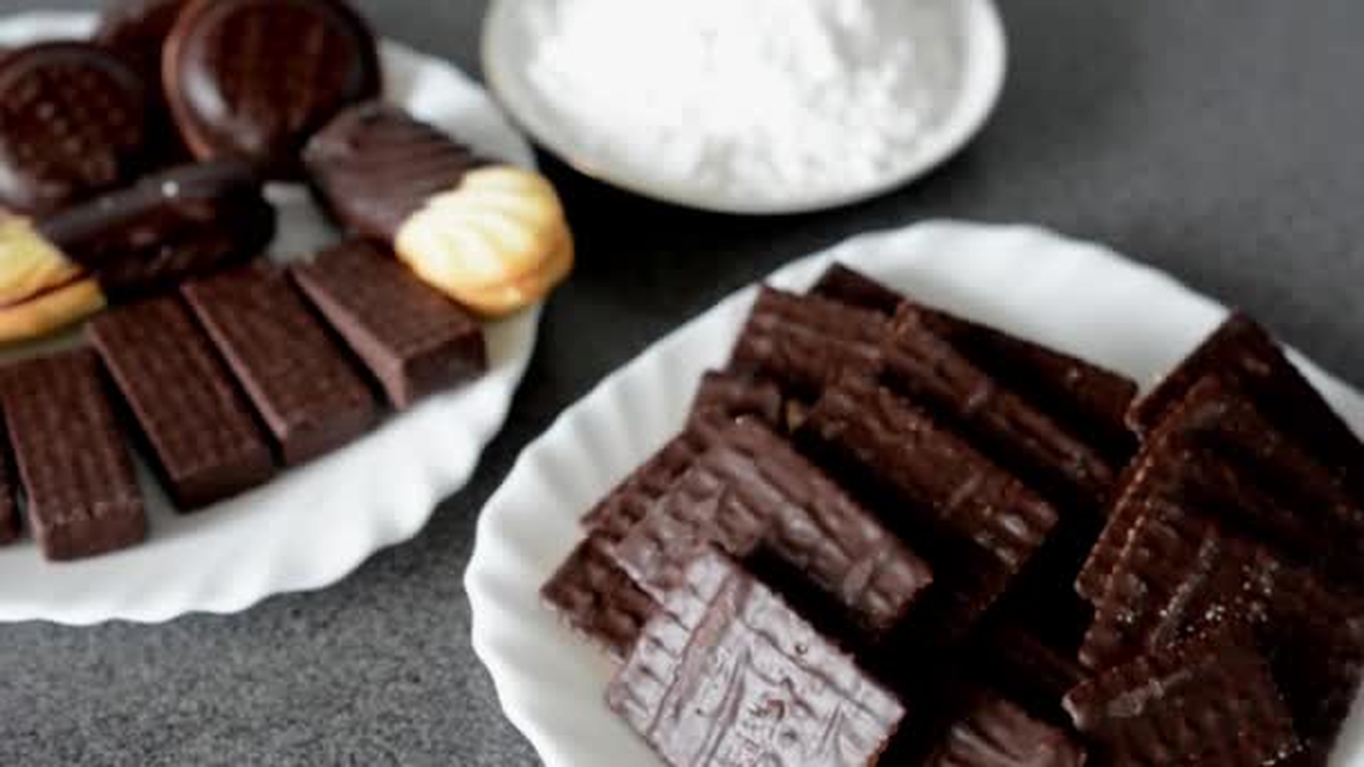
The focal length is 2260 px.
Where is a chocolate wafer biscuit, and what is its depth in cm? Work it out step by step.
Location: (779, 525)
Edge pixels: (662, 496), (929, 573)
Size in the image = √((929 − 662)² + (573 − 496)²) = 278 px
Real size ≈ 4.7 cm
Distance from the camera = focal length × real size / size in the image = 2260 × 4.7 / 278 = 38.2 cm
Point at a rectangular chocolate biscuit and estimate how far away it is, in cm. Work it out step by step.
Location: (1015, 364)
Edge pixels: (826, 272), (1134, 438)
Size in the image = √((1134 − 826)² + (438 − 272)²) = 350 px
Real size ≈ 6.4 cm
Distance from the camera = focal length × real size / size in the image = 2260 × 6.4 / 350 = 41.3 cm
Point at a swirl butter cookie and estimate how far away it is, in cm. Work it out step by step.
Location: (443, 209)
Edge pixels: (317, 135), (566, 276)
Size in the image = √((566 − 317)² + (276 − 135)²) = 286 px
Real size ≈ 5.6 cm
Distance from the camera = focal length × real size / size in the image = 2260 × 5.6 / 286 = 44.3 cm
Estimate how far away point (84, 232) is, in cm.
43.4
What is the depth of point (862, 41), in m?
0.481
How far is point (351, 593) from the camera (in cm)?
41.3
